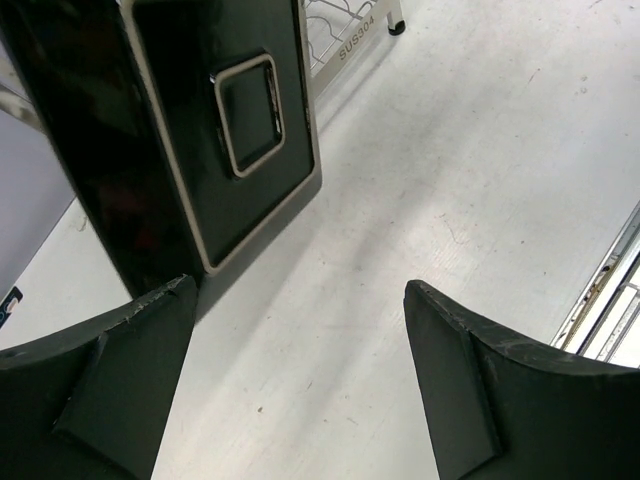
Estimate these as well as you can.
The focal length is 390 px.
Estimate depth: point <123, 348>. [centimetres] 9.6
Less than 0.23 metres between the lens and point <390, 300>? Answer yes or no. no
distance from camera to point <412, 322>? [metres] 0.138
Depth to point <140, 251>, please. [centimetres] 18.9
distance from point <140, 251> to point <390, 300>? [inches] 12.2
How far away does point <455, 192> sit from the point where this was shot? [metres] 0.450
